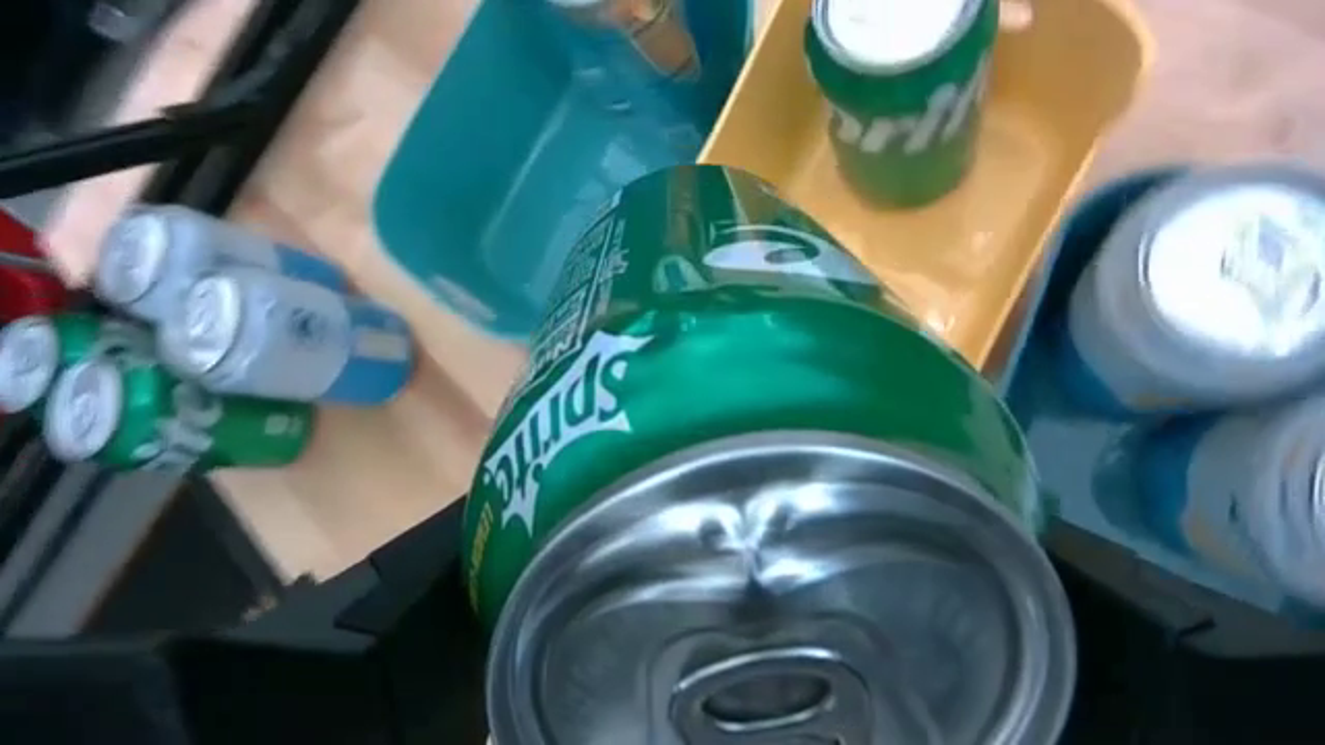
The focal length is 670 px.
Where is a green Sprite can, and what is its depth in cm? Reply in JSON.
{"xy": [756, 477], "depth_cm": 5.7}
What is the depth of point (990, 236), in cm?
31.0
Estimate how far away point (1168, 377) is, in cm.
19.2
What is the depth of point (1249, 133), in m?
0.28
